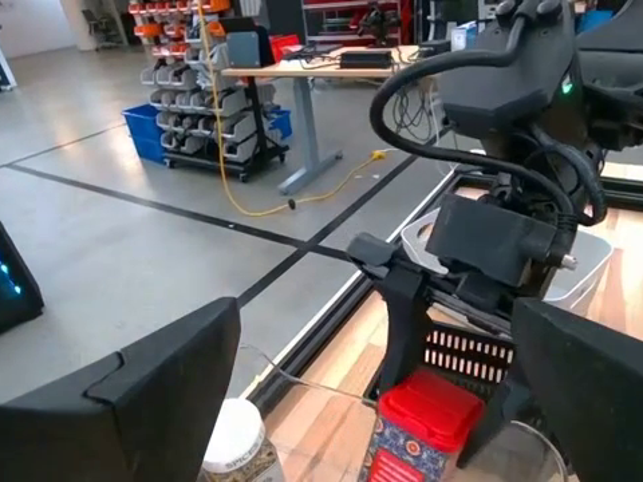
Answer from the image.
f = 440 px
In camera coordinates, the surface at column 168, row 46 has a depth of 116 in.
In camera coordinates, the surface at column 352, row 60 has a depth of 87 in.
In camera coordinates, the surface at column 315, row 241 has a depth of 91 in.
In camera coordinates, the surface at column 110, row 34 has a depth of 257 in.
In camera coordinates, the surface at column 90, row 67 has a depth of 249 in.
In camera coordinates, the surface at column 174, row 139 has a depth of 132 in.
